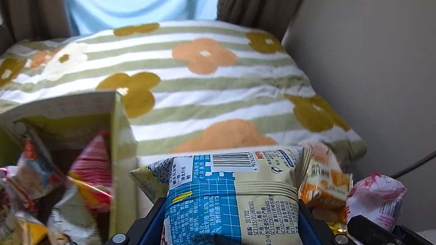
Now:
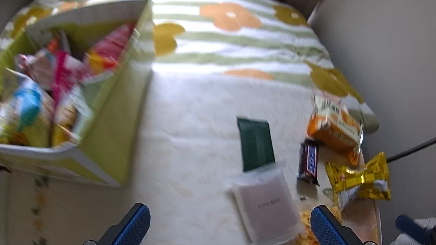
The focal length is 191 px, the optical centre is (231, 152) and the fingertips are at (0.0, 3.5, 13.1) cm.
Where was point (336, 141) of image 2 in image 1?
[328, 205]
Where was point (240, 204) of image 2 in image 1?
out of view
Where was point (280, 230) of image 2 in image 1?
out of view
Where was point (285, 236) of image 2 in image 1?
out of view
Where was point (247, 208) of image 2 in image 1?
out of view
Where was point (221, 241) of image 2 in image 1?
out of view
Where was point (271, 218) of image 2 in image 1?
out of view
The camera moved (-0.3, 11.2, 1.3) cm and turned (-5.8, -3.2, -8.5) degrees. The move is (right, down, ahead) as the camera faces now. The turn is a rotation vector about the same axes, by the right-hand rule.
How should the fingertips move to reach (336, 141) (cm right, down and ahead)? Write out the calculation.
Same point in image 1: (328, 205)
Lens distortion: too large to triangulate
Depth ≈ 30.4 cm
Right of the camera ≈ 18.9 cm
Down from the camera ≈ -1.8 cm
Offset = (right, down, depth) - fingertips = (18.9, -1.8, 30.4) - (0.0, 3.5, 13.1) = (18.9, -5.3, 17.3) cm
Between the fingers? no
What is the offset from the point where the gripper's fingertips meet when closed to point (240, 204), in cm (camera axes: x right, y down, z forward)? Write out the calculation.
Same point in image 1: out of view, so can't triangulate
Depth ≈ 24.0 cm
Right of the camera ≈ 1.2 cm
Down from the camera ≈ 6.8 cm
Offset = (right, down, depth) - fingertips = (1.2, 6.8, 24.0) - (0.0, 3.5, 13.1) = (1.2, 3.3, 10.9) cm
Between the fingers? no
